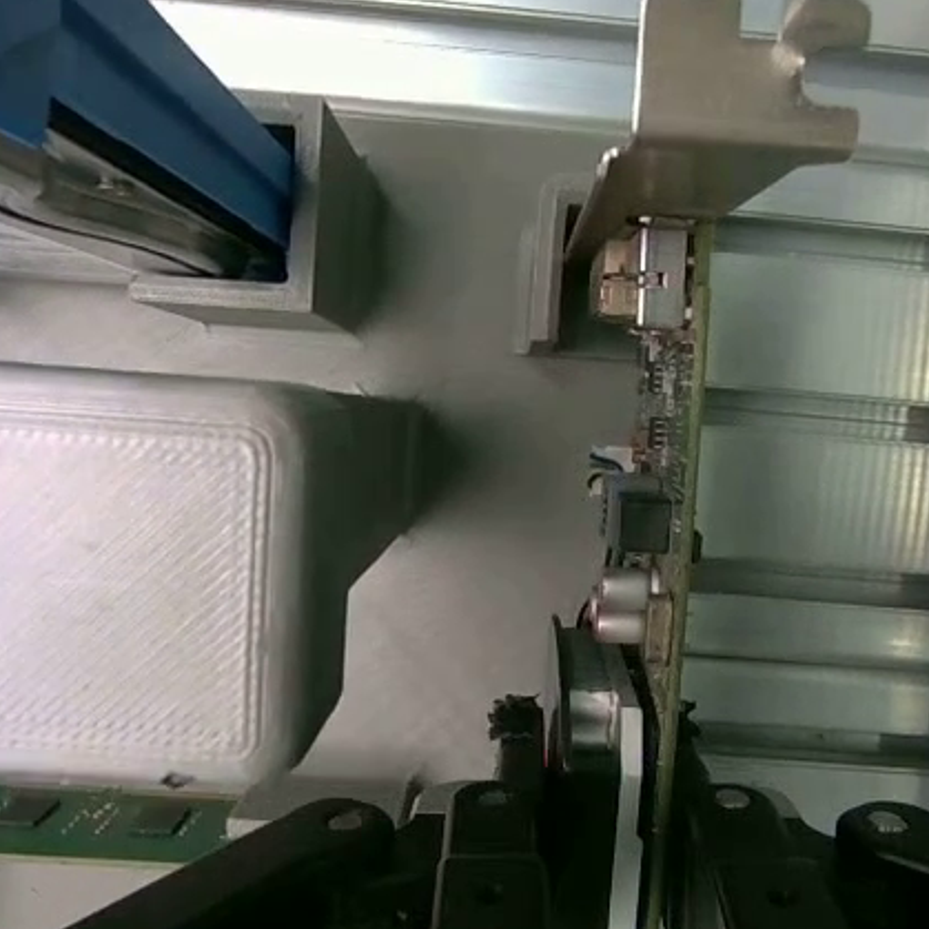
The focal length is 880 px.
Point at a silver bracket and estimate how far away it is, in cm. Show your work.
Position in the image: (728, 120)
Edge pixels: (633, 122), (853, 148)
Span in pixels = sqrt((853 - 633)**2 + (148 - 122)**2) = 222 px
Physical span ~ 2.0 cm
Depth = focal length * physical span / span in pixels = 880 * 2.0 / 222 = 7.9 cm
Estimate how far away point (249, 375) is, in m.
0.196
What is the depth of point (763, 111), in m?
0.080
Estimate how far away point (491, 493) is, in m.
0.199
